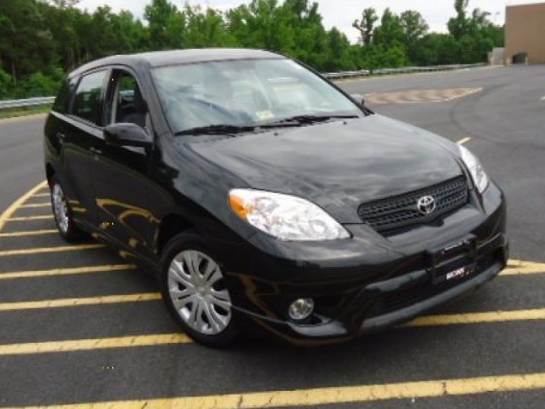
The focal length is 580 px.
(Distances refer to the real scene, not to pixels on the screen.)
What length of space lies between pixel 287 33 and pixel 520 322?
6407 centimetres

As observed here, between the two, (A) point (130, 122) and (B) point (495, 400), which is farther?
(A) point (130, 122)

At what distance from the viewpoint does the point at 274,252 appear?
301 cm

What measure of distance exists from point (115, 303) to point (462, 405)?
8.41ft

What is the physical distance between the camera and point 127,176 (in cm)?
416

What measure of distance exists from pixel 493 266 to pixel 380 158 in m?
0.98

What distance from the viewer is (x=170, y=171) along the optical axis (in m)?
3.66

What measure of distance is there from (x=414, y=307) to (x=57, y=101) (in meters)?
4.43

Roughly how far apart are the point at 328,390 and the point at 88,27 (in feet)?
258

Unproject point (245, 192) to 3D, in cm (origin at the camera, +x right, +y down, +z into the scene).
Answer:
(-15, -7, 320)

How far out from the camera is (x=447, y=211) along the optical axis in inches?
133

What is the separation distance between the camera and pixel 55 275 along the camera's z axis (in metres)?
5.02

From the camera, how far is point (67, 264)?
524 centimetres

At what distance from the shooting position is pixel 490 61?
6768 cm

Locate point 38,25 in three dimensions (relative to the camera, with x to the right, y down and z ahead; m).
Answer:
(-25.41, -19.50, 62.97)

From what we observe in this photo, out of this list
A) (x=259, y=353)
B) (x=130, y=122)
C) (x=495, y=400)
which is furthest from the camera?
(x=130, y=122)

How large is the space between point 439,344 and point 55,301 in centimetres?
282

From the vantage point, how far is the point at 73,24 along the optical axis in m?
74.0

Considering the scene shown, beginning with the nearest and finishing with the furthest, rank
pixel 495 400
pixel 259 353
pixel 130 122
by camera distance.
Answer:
pixel 495 400 < pixel 259 353 < pixel 130 122

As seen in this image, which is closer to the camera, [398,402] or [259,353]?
[398,402]

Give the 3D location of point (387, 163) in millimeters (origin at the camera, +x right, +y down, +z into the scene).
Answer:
(693, -247, 3456)

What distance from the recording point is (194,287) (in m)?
3.56

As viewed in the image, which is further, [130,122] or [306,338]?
[130,122]
